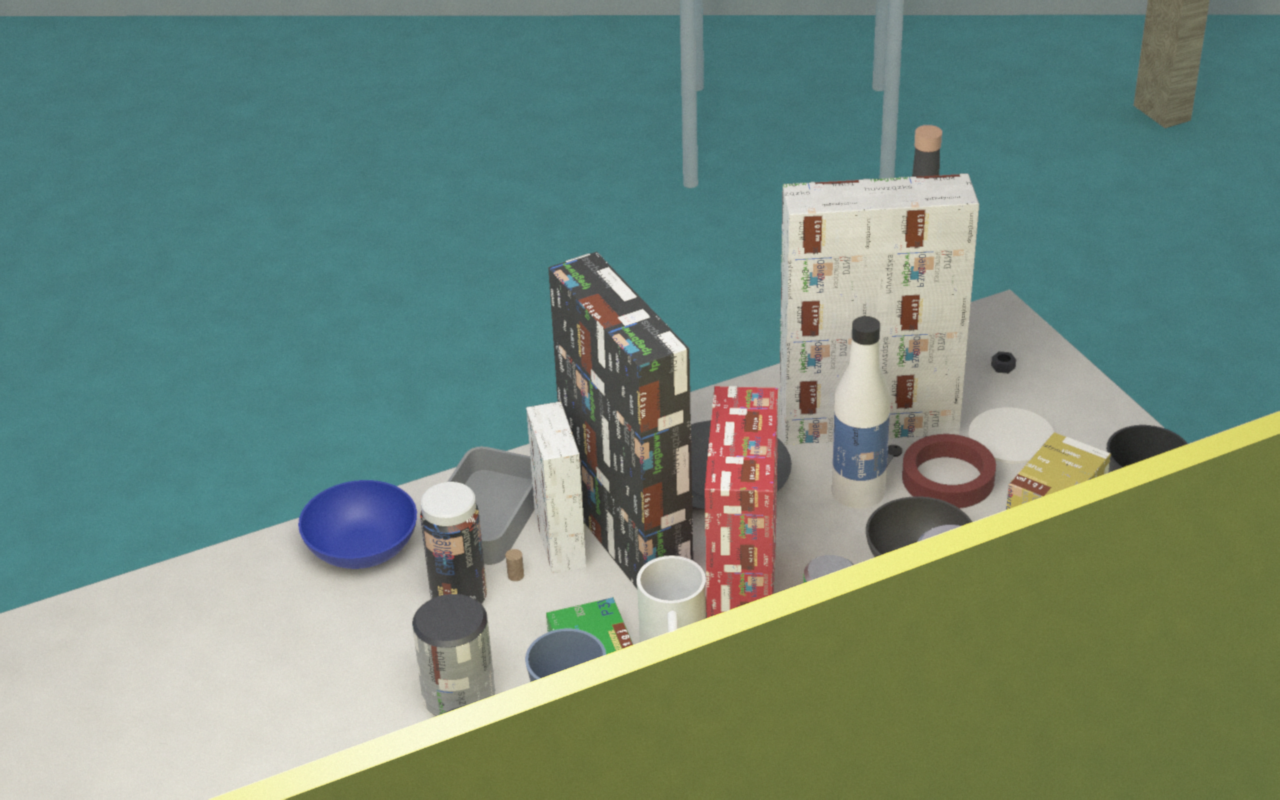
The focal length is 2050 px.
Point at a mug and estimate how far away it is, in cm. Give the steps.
Location: (670, 596)
Edge pixels: (638, 600), (705, 597)
Span in pixels = √((705 - 638)² + (600 - 597)²) = 67 px
Actual span ≈ 6.7 cm
Distance from the camera = focal length · actual span / span in pixels = 2050 · 6.7 / 67 = 205.0 cm
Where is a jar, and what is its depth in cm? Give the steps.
Location: (453, 541)
Edge pixels: (424, 547), (481, 541)
Span in pixels = √((481 - 424)² + (547 - 541)²) = 57 px
Actual span ≈ 5.8 cm
Distance from the camera = focal length · actual span / span in pixels = 2050 · 5.8 / 57 = 208.6 cm
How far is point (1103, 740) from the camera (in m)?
1.581
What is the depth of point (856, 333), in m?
2.151
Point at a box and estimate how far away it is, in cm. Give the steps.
Location: (887, 278)
Edge pixels: (781, 308), (969, 310)
Span in pixels = √((969 - 781)² + (310 - 308)²) = 188 px
Actual span ≈ 20.9 cm
Distance from the camera = focal length · actual span / span in pixels = 2050 · 20.9 / 188 = 227.9 cm
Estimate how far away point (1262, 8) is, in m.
4.460
